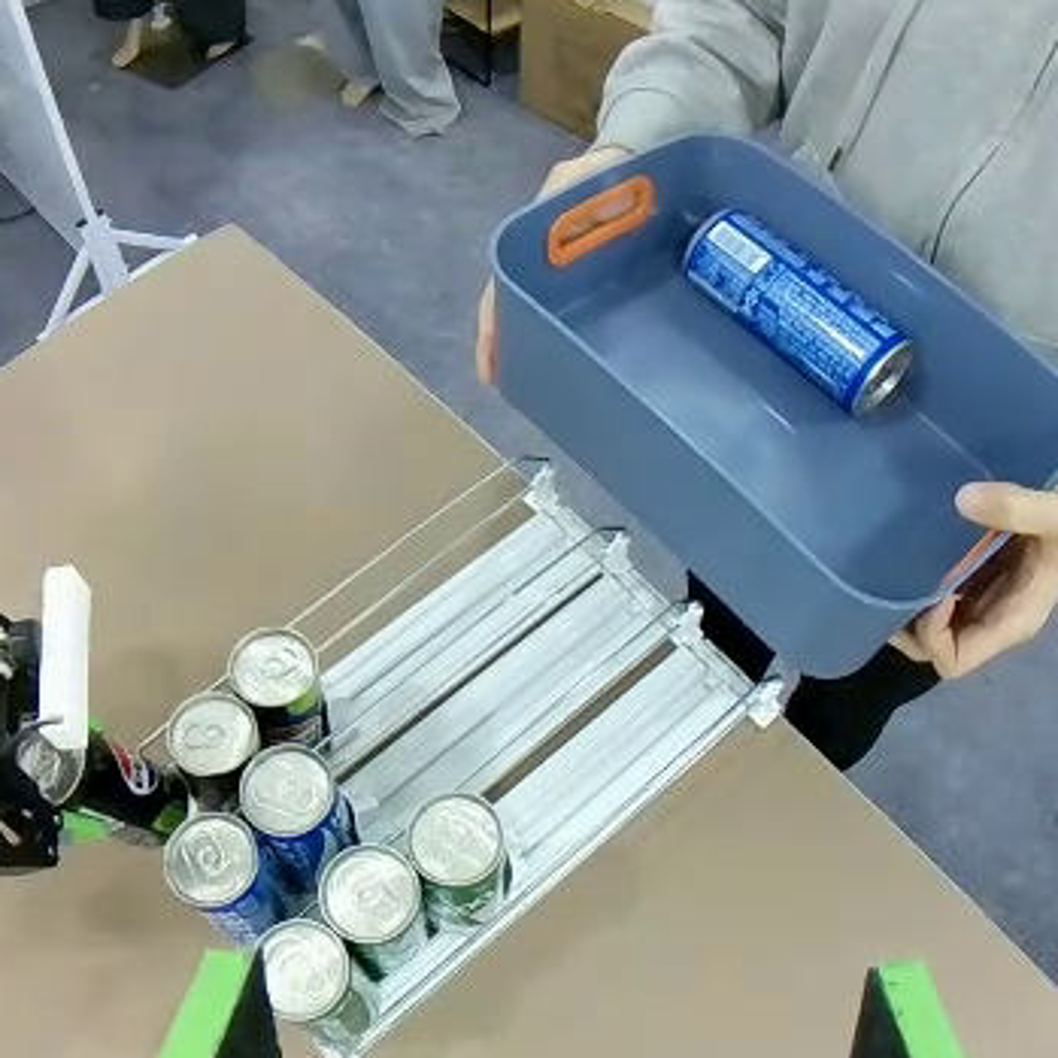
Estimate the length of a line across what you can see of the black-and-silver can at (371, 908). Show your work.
Real size ~ 5.0 cm
Edge pixels: (340, 935), (414, 873)
Apparent size = sqrt((414 - 340)**2 + (935 - 873)**2) = 97 px
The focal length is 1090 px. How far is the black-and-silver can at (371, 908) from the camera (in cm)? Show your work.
Depth = focal length * real size / apparent size = 1090 * 5.0 / 97 = 56.2 cm
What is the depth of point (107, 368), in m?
0.856
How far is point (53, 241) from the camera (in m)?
2.065
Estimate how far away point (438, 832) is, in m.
0.560
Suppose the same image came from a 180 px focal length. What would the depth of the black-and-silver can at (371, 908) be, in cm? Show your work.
Depth = focal length * real size / apparent size = 180 * 5.0 / 97 = 9.3 cm
